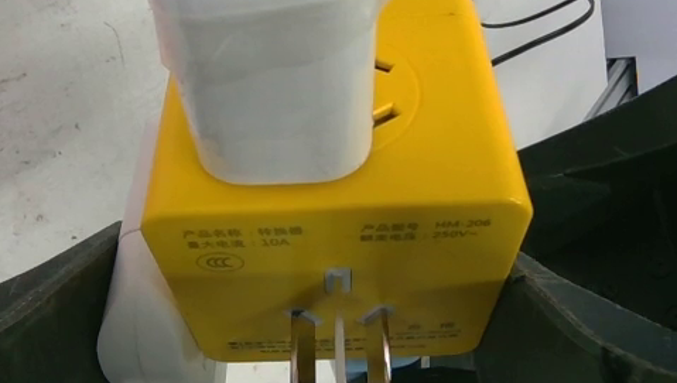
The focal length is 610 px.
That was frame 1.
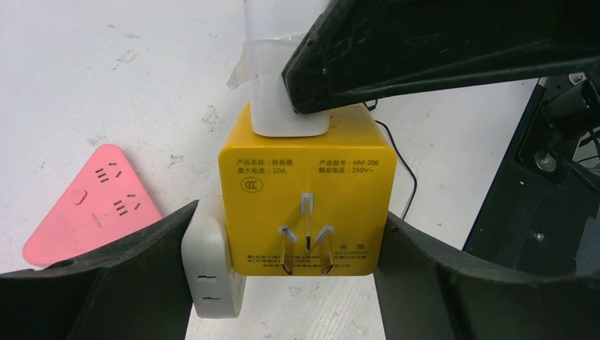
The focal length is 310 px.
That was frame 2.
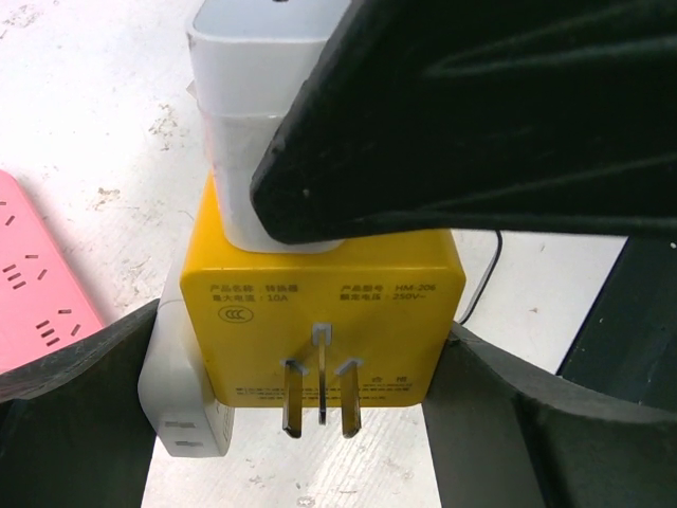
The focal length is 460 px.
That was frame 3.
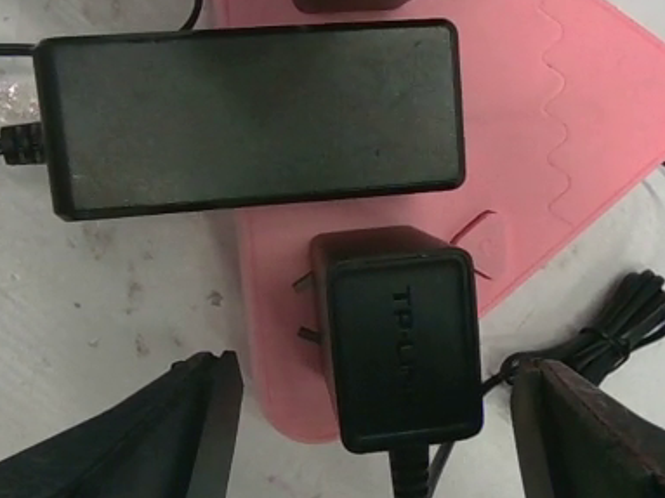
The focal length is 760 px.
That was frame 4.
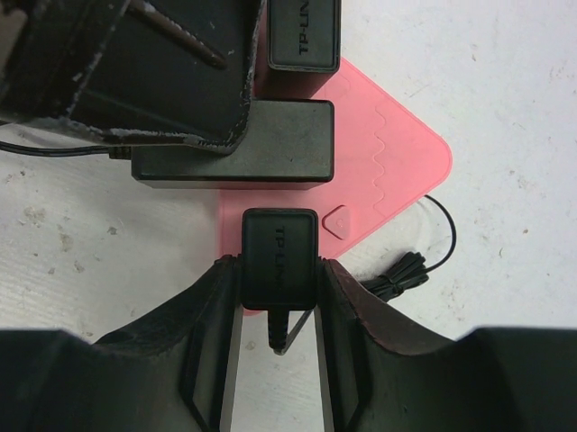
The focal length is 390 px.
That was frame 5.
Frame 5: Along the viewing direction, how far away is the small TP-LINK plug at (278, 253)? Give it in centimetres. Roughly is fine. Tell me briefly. Approximately 13 centimeters.
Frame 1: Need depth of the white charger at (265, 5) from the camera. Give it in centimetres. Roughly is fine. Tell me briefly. Somewhere near 7 centimeters.
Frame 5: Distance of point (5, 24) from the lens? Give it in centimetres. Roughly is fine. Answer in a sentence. Point (5, 24) sits about 5 centimeters away.
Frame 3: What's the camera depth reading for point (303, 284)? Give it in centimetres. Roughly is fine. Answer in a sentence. Point (303, 284) sits about 9 centimeters away.
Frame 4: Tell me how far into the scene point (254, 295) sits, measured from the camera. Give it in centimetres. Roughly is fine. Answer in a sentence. The depth is 17 centimeters.
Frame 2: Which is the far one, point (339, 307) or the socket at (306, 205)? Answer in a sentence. Point (339, 307) is further away.
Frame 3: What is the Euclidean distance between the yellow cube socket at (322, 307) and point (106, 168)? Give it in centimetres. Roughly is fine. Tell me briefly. 29 centimeters
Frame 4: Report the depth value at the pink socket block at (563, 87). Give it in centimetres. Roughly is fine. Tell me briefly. Looks like 18 centimeters.
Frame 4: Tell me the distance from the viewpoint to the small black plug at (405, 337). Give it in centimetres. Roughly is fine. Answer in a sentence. The depth is 13 centimeters.
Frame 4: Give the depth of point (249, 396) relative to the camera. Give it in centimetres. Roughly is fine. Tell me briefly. Looks like 21 centimeters.
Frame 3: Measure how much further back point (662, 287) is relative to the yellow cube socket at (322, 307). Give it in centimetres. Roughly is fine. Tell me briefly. Roughly 28 centimeters farther from the camera.
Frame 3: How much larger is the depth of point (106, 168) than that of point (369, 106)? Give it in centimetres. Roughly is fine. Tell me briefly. by 27 centimeters
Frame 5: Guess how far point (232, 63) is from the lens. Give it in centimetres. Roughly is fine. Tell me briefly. Somewhere near 10 centimeters.
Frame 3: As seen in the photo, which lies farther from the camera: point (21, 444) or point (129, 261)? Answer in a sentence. Point (129, 261) is further away.
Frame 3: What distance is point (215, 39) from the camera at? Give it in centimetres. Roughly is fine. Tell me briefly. 6 centimeters from the camera.
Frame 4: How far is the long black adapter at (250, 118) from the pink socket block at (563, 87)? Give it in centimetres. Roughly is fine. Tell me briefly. 9 centimeters
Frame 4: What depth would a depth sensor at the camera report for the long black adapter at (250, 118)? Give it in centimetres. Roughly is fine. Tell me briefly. Roughly 13 centimeters.
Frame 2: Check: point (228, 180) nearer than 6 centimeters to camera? No
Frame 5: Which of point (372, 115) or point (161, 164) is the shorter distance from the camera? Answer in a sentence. It's point (161, 164).
